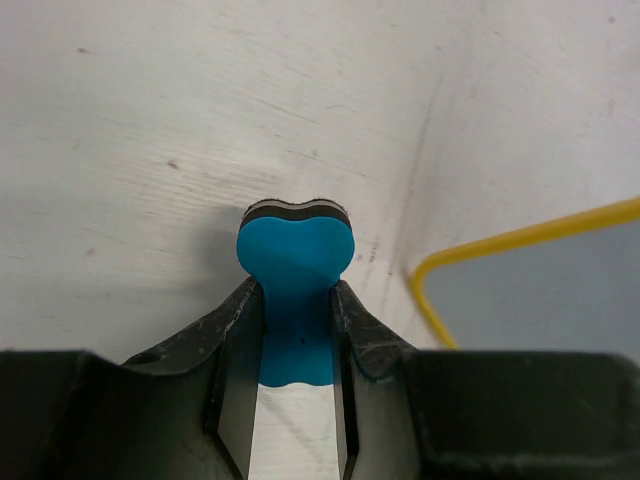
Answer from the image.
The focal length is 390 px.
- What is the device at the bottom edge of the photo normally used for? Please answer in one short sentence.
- It is normally used for grasping and holding objects.
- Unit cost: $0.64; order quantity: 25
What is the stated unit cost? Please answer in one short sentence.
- The stated unit cost is $0.64.
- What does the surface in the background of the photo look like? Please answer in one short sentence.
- It is a pale, off-white surface with scuffs and small dark marks.
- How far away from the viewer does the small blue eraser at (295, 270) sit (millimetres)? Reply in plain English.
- The camera is separated from the small blue eraser at (295, 270) by 130 mm.
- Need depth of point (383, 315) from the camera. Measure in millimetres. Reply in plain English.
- In this image, the depth of point (383, 315) is roughly 201 mm.
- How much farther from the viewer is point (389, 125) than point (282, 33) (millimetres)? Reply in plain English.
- Measured from the camera, point (389, 125) sits behind point (282, 33) by 29 mm.
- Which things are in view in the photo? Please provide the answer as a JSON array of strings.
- ["blue object with wavy sides and dark and light layers", "two black gripper fingers", "grey object with a yellow edge"]
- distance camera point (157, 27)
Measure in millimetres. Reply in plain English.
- The photo places point (157, 27) at a depth of 144 mm.
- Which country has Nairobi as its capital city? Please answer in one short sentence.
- Nairobi is the capital city of Kenya.
